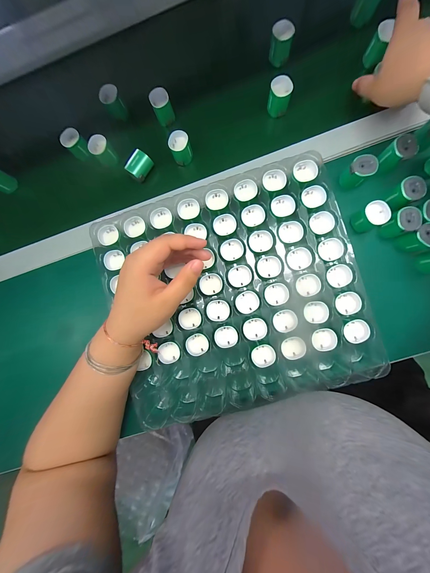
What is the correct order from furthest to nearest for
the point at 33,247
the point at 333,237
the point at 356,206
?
the point at 33,247
the point at 356,206
the point at 333,237

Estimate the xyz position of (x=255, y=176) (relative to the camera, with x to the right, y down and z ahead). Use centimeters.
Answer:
(5.4, -14.4, 27.4)

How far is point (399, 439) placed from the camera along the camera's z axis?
0.18m

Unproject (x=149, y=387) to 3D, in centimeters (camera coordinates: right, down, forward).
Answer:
(-9.5, 14.6, 30.4)

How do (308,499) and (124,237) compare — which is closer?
(308,499)

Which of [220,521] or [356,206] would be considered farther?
[356,206]

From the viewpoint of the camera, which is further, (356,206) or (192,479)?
(356,206)

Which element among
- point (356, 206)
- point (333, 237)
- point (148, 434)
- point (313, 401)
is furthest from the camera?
point (148, 434)

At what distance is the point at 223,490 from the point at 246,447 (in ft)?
0.13

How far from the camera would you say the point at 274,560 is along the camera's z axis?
0.494 feet

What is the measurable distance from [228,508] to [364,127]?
46.7cm

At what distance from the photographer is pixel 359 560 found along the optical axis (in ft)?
0.42

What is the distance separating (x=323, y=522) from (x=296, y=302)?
0.629 feet

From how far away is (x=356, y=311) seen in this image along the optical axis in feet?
0.86

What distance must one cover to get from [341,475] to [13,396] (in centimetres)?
52.6

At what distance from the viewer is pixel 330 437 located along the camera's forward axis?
0.19 metres

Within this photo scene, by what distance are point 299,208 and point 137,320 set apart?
0.24 m

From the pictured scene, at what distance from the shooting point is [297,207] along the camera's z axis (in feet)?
0.88

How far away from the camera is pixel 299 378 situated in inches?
11.64

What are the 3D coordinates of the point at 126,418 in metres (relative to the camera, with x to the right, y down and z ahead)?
(-0.131, 0.196, 0.309)

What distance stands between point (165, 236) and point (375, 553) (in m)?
0.26

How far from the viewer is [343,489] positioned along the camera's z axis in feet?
0.52

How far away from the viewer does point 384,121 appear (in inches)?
11.23
